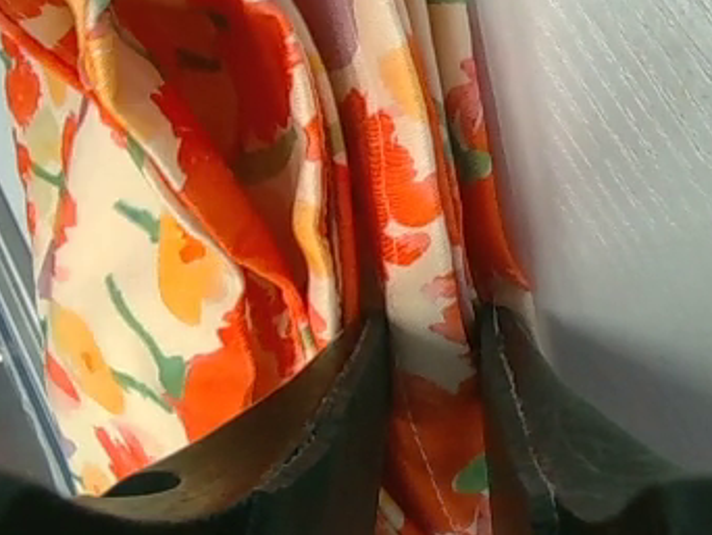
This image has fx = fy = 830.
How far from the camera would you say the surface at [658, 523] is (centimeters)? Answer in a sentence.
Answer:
The surface at [658, 523] sits 3.7 cm from the camera.
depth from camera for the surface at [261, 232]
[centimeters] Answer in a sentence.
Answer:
The z-distance from the camera to the surface at [261, 232] is 14.6 cm.
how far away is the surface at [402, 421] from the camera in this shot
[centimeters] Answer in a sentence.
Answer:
From where the picture was taken, the surface at [402, 421] is about 14.1 cm away.
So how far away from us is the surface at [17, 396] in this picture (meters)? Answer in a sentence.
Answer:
From the viewpoint of this photo, the surface at [17, 396] is 0.506 m away.
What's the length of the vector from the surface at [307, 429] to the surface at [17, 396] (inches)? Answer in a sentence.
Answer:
The surface at [307, 429] and the surface at [17, 396] sit about 18.0 in from each other.
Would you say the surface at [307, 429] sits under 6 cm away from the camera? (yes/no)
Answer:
no
